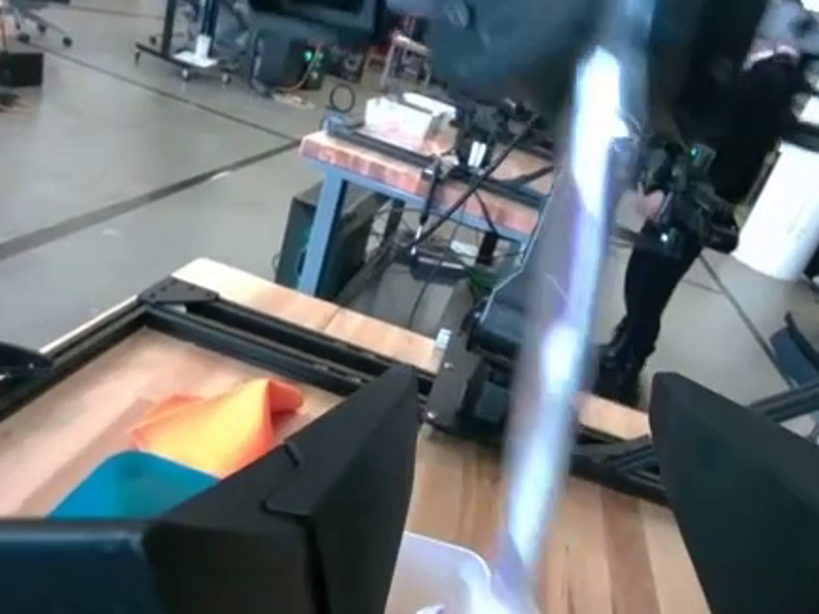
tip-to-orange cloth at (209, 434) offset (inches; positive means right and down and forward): [-8, +7, +11]
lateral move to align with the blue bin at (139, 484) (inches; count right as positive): -9
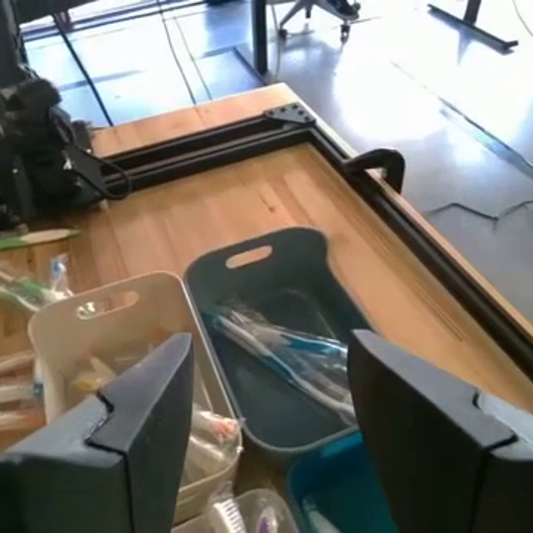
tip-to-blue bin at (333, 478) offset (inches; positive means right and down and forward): [+2, +8, +7]
